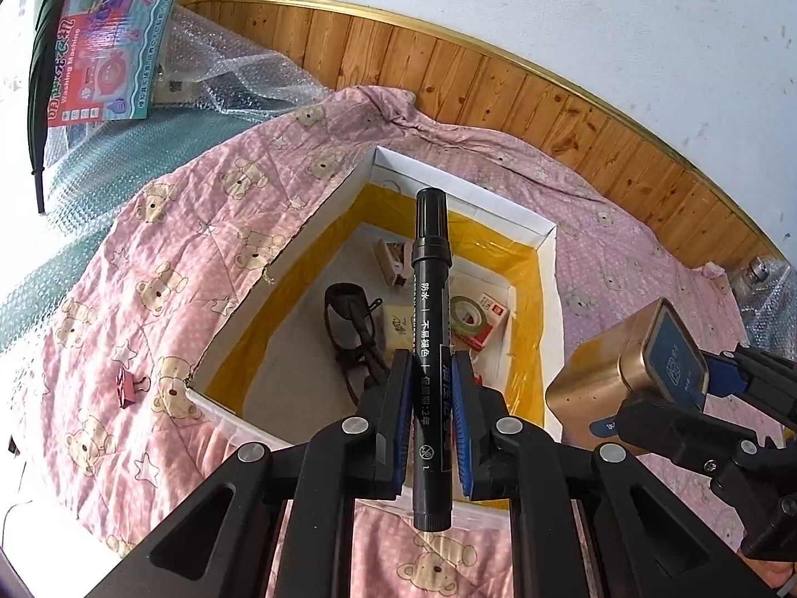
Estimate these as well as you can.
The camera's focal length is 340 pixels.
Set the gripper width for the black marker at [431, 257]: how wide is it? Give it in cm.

1.2

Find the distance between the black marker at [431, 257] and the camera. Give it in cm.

13.0

